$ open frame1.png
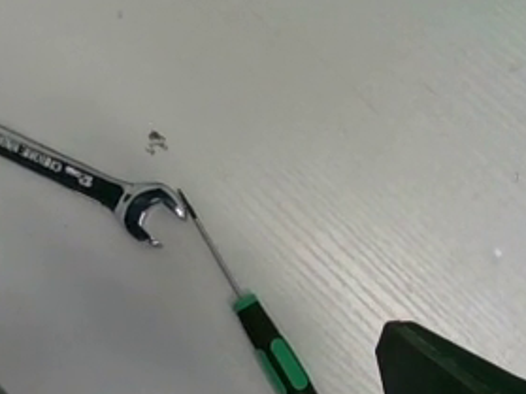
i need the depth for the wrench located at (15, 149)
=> 11.4in.
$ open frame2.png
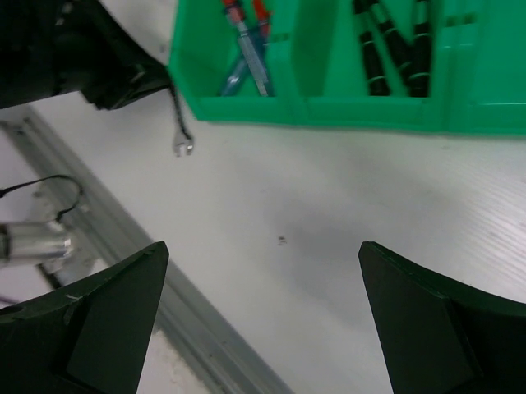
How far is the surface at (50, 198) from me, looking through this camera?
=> 20.7in.
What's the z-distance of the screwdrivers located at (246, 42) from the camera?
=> 12.0in.
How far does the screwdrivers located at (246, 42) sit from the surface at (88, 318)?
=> 11.3in.
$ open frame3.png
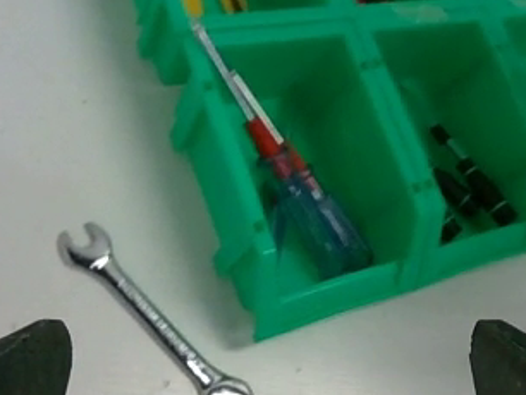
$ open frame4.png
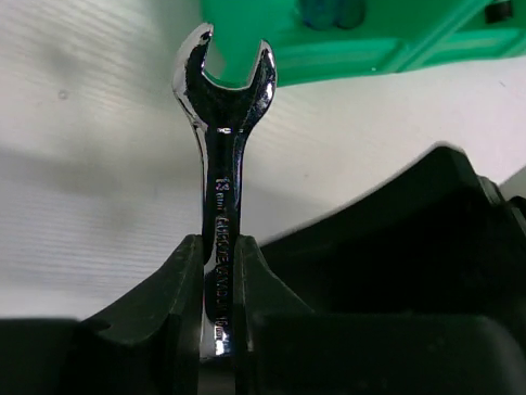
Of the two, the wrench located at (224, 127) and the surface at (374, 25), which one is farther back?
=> The surface at (374, 25).
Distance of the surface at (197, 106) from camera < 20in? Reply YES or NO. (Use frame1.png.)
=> YES.
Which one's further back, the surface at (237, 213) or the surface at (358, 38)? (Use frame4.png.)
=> The surface at (358, 38).
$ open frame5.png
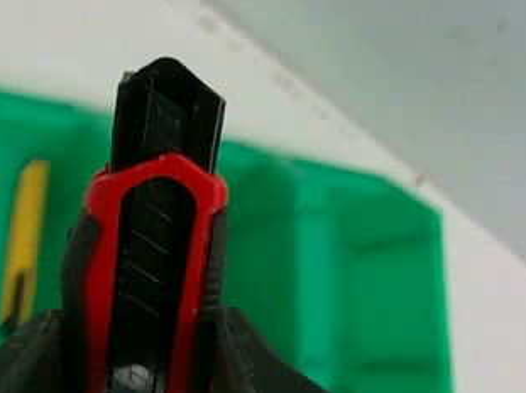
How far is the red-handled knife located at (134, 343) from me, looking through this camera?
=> 4.9in.
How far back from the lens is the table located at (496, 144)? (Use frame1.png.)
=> 11.7in.
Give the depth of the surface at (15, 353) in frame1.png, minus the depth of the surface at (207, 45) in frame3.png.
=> -4.3in.
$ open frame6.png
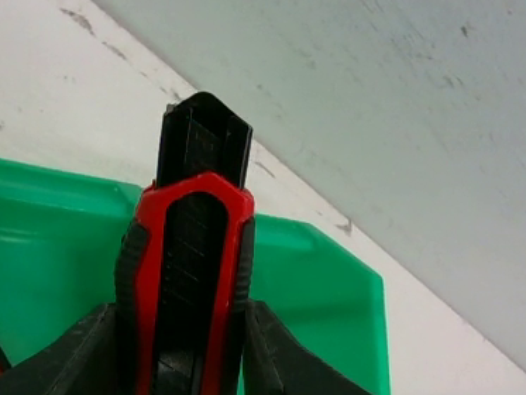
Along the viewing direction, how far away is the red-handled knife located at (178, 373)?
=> 5.0in.
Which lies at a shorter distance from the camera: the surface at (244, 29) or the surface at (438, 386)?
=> The surface at (244, 29).
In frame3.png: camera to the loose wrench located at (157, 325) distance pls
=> 15.9in.
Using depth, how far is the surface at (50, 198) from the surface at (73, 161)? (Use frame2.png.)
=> 3.0in.
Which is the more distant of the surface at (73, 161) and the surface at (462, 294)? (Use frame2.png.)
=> The surface at (73, 161).
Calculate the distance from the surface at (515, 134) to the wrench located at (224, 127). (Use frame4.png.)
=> 15.8in.
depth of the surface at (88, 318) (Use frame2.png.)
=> 3.3in.
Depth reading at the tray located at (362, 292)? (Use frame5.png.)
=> 20.0in.
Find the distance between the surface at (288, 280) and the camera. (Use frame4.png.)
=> 6.4in.
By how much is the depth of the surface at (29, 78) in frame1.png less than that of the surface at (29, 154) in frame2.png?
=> 11.2in.
